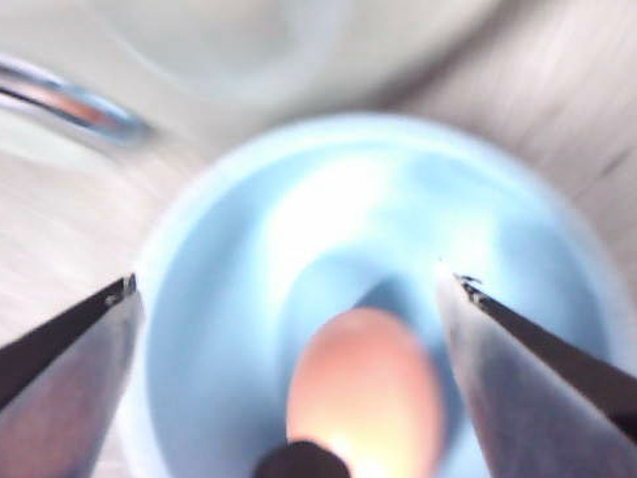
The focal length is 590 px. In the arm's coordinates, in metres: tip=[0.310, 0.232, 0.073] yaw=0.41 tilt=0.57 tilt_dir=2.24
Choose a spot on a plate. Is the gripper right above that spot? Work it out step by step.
Plate: pixel (257, 256)
Where the gripper would land: (318, 288)
Offset right in the image ~ -0.016 m
Offset up in the image ~ 0.008 m
Image right, in the arm's axes = (cos(yaw), sin(yaw)) = (cos(0.41), sin(0.41)) = (0.917, 0.399)
Image up, in the arm's axes = (-sin(yaw), cos(yaw)) = (-0.399, 0.917)
Move = offset right * image right + offset up * image up = -0.016 * (0.917, 0.399) + 0.008 * (-0.399, 0.917) = (-0.018, 0.001) m
Goal = tip + move = (0.310, 0.232) + (-0.018, 0.001) = (0.292, 0.233) m
Distance to move = sqrt((-0.018)**2 + 0.001**2) = 0.018 m
Lined up (within 0.02 m)? 0.018 < 0.02, so yes
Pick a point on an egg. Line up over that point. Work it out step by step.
Egg: pixel (370, 393)
Where the gripper would land: (318, 288)
Offset right in the image ~ 0.017 m
Offset up in the image ~ -0.027 m
Image right, in the arm's axes = (cos(yaw), sin(yaw)) = (cos(0.41), sin(0.41)) = (0.917, 0.399)
Image up, in the arm's axes = (-sin(yaw), cos(yaw)) = (-0.399, 0.917)
Move = offset right * image right + offset up * image up = 0.017 * (0.917, 0.399) + (-0.027) * (-0.399, 0.917) = (0.026, -0.018) m
Goal = tip + move = (0.310, 0.232) + (0.026, -0.018) = (0.336, 0.214) m
Distance to move = sqrt(0.026**2 + (-0.018)**2) = 0.032 m
Lined up already (within 0.02 m)? 0.032 >= 0.02, so no
